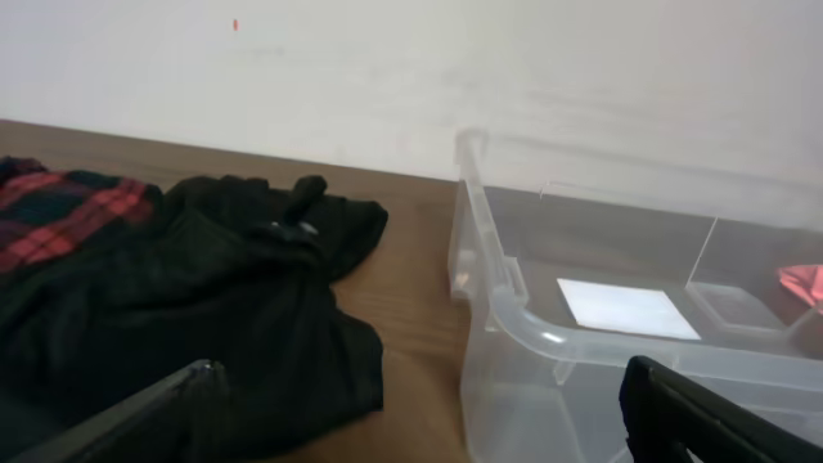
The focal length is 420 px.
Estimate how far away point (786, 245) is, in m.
0.449
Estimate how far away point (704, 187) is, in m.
0.422
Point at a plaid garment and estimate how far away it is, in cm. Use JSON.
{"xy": [67, 210], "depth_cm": 34.7}
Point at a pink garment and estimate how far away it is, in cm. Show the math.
Position in the image: (801, 277)
Opposite edges: (800, 265), (800, 297)
Apparent size = 297 − 265 = 32 px
Physical size ≈ 3.7 cm
Distance = focal length × physical size ÷ apparent size = 420 × 3.7 ÷ 32 = 48.6 cm
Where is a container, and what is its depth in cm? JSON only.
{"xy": [572, 214], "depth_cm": 43.1}
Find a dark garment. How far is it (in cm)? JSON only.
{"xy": [203, 288], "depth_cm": 26.6}
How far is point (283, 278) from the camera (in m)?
0.293
